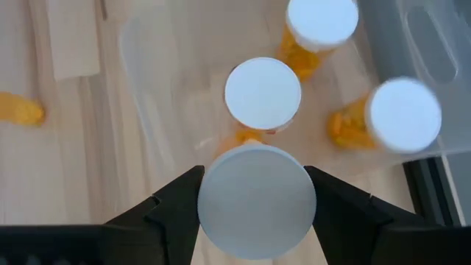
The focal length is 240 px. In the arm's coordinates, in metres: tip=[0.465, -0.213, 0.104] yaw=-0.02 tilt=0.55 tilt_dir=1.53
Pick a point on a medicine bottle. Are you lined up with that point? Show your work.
Medicine bottle: pixel (256, 202)
Going straight down, the gripper lands at: (258, 174)
Offset right in the image ≈ -0.004 m
Offset up in the image ≈ -0.011 m
Image right, in the arm's axes = (cos(yaw), sin(yaw)) = (cos(-0.02), sin(-0.02)) = (1.000, -0.020)
Image up, in the arm's axes = (-sin(yaw), cos(yaw)) = (0.020, 1.000)
Move = offset right · image right + offset up · image up = -0.004 · (1.000, -0.020) + (-0.011) · (0.020, 1.000) = (-0.004, -0.011) m
Target = tip + move = (0.465, -0.213) + (-0.004, -0.011) = (0.461, -0.224) m
Length of the move = √((-0.004)² + (-0.011)²) = 0.012 m
Lined up (within 0.02 m)? 0.012 < 0.02, so yes
